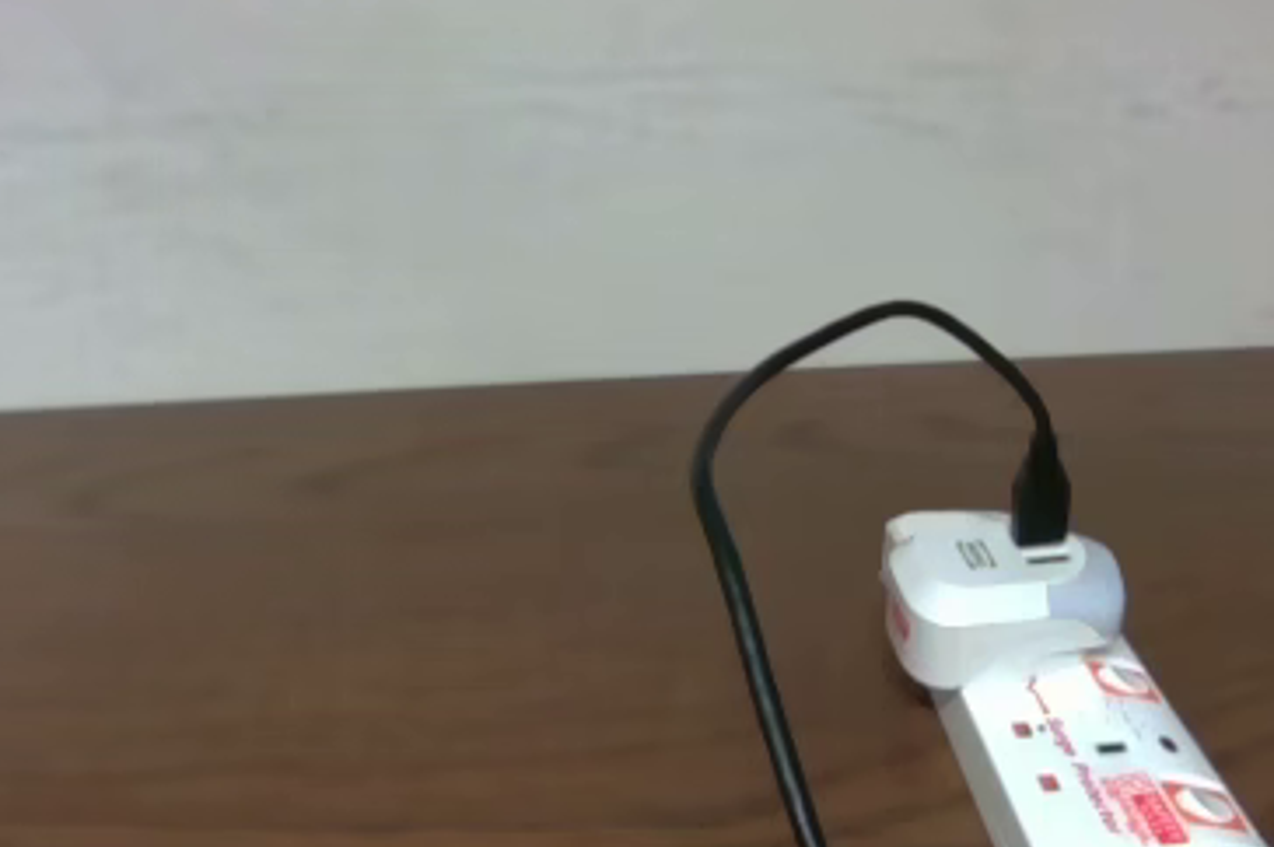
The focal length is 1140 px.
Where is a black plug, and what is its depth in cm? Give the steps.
Pixel: (1044, 484)
Edge pixels: (1041, 432), (1041, 544)
Span in pixels = 544 - 432 = 112 px
True span ~ 3.4 cm
Distance from the camera = focal length * true span / span in pixels = 1140 * 3.4 / 112 = 34.6 cm
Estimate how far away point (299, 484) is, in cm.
52.5
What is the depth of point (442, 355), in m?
0.588
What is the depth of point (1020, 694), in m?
0.337
